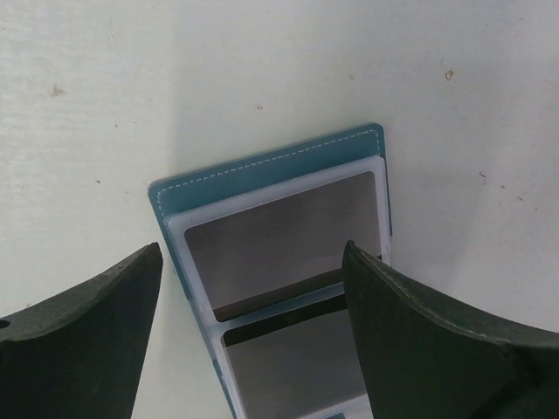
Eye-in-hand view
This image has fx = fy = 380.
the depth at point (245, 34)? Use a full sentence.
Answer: Point (245, 34) sits 5.6 in from the camera.
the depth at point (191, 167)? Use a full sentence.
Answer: Point (191, 167) sits 6.1 in from the camera.
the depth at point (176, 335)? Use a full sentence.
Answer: Point (176, 335) sits 7.3 in from the camera.
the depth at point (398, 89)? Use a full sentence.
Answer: Point (398, 89) sits 6.6 in from the camera.
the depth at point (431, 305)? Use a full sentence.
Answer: Point (431, 305) sits 3.4 in from the camera.
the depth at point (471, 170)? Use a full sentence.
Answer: Point (471, 170) sits 7.6 in from the camera.
